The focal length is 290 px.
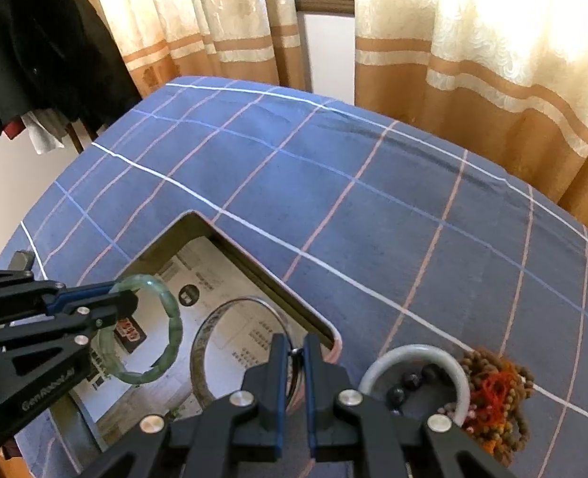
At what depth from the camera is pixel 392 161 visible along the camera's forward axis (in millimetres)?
272

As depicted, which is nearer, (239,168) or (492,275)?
(492,275)

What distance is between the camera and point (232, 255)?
228mm

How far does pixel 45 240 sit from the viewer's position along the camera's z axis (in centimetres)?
28.5

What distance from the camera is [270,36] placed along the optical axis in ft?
1.852

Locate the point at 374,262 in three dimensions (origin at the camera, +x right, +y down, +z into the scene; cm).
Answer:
(6.2, 1.8, 21.7)

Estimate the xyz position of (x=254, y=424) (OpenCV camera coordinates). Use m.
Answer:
(-0.010, 0.049, 0.065)

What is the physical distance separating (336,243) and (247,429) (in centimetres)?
18.0

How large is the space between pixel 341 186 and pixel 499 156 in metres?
0.506

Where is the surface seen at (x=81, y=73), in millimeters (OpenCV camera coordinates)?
(-671, -554, 624)

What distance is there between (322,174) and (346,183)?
0.083ft

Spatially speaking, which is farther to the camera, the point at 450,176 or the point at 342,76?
the point at 342,76

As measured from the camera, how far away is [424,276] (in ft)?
0.677

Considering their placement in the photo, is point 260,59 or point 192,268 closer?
point 192,268

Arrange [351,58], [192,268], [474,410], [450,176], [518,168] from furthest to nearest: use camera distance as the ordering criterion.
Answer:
[351,58]
[518,168]
[450,176]
[192,268]
[474,410]

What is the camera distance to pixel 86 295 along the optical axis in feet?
0.453

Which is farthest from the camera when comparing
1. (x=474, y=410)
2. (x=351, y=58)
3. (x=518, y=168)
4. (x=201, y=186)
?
(x=351, y=58)

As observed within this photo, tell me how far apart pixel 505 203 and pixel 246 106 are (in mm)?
330

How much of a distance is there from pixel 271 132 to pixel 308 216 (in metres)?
0.130

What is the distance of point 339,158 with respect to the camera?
281 mm

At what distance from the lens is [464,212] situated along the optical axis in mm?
232

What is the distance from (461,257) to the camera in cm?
21.0

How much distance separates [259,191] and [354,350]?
165 millimetres
